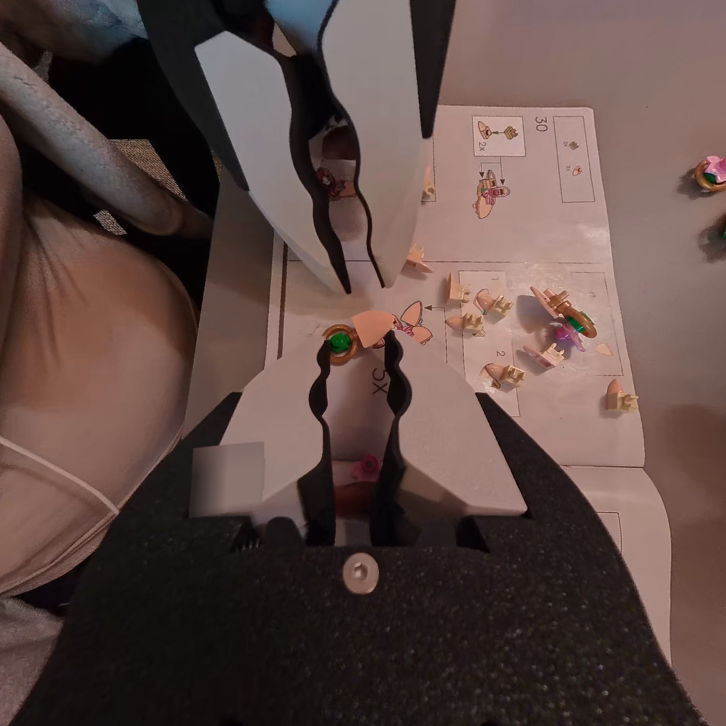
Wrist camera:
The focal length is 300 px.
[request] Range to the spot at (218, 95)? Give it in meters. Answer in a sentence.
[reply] The camera is separated from the spot at (218, 95) by 0.100m.
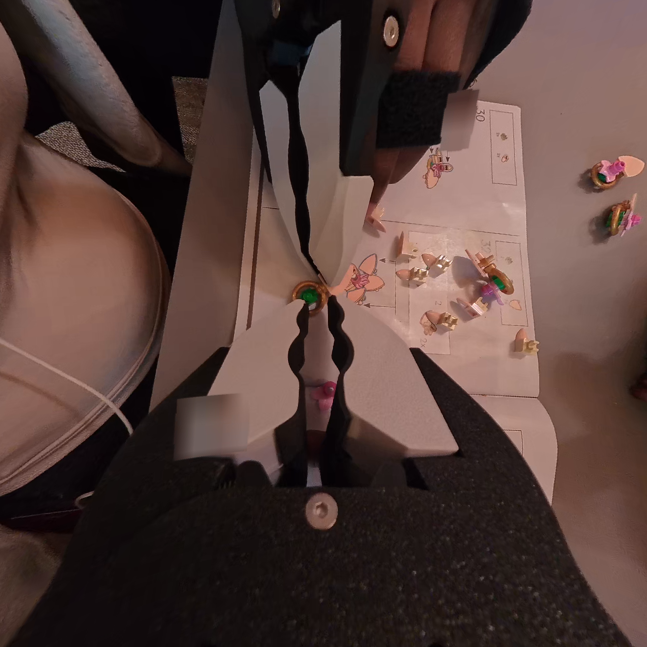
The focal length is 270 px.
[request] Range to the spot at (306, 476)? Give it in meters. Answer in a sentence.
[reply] The camera is separated from the spot at (306, 476) by 0.139m.
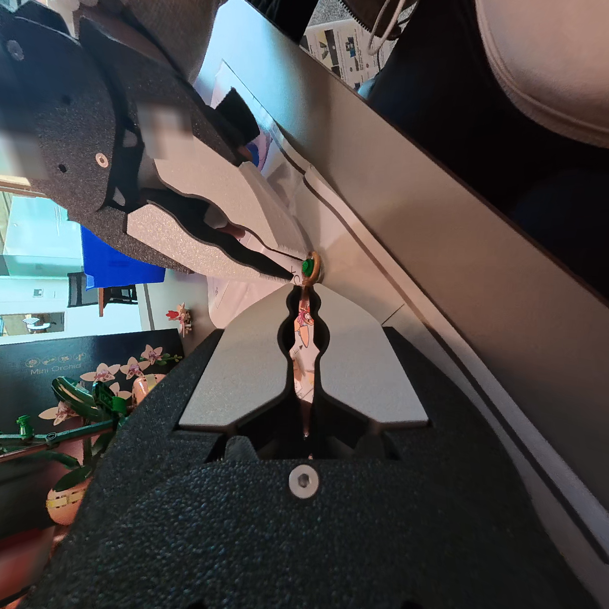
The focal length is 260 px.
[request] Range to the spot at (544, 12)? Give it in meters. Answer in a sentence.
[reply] The camera is separated from the spot at (544, 12) by 0.107m.
